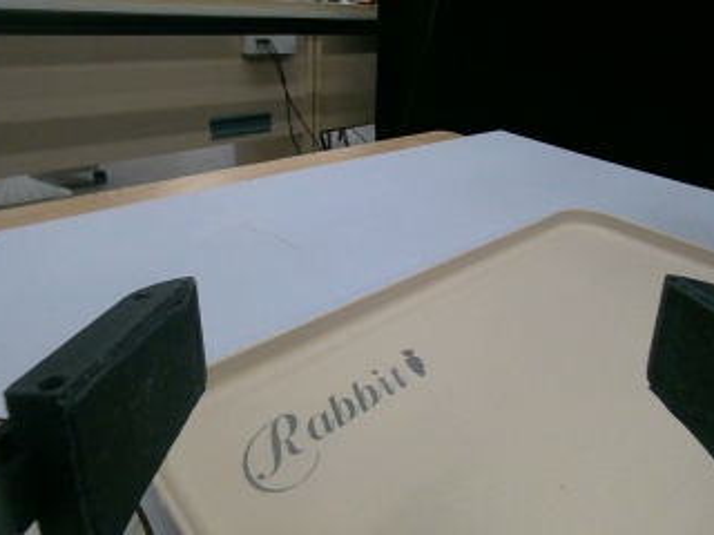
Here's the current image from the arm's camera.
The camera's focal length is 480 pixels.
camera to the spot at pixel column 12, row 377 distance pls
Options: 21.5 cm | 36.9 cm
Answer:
21.5 cm
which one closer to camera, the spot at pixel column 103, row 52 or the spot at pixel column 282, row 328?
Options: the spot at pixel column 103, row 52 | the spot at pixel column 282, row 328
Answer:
the spot at pixel column 282, row 328
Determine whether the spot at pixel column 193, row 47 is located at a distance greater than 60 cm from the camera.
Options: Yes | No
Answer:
Yes
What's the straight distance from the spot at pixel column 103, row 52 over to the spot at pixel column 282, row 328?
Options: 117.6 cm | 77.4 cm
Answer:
117.6 cm
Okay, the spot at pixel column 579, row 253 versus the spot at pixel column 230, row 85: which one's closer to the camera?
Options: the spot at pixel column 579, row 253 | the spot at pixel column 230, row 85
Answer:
the spot at pixel column 579, row 253
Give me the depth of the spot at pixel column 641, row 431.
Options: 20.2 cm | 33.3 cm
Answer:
20.2 cm
